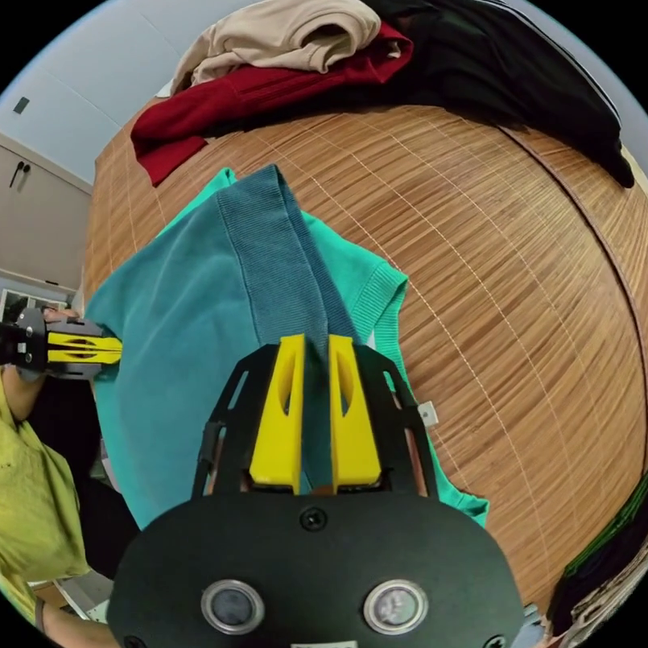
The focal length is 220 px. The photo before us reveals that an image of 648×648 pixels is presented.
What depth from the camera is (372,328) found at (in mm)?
197

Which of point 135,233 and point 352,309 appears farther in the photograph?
point 135,233

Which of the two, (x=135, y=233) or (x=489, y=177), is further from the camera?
(x=135, y=233)

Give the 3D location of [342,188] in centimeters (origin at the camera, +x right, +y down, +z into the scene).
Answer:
(2.3, -16.5, 24.7)

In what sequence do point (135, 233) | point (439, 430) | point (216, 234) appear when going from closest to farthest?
point (439, 430) < point (216, 234) < point (135, 233)

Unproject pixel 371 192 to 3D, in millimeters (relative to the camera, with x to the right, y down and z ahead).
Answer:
(56, -155, 238)

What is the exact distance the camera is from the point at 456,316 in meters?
0.196

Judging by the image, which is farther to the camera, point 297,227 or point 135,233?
point 135,233

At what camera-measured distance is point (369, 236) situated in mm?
229

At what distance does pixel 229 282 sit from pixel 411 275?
0.598ft

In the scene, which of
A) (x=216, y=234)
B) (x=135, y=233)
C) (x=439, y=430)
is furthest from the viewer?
(x=135, y=233)

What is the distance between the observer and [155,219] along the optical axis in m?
0.314

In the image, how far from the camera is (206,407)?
190 millimetres

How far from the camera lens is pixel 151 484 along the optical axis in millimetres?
183

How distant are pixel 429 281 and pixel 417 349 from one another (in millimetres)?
69

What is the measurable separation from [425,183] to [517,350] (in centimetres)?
21.3

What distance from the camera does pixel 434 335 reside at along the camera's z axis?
0.648ft

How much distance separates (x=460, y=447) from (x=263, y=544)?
212 millimetres

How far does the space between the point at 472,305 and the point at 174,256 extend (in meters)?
0.326

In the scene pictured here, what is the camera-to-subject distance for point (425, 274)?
0.210 meters

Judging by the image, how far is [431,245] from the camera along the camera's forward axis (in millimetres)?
214

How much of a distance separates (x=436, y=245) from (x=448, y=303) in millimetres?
63

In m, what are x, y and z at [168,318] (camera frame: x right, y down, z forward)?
(-0.171, -0.010, 0.212)
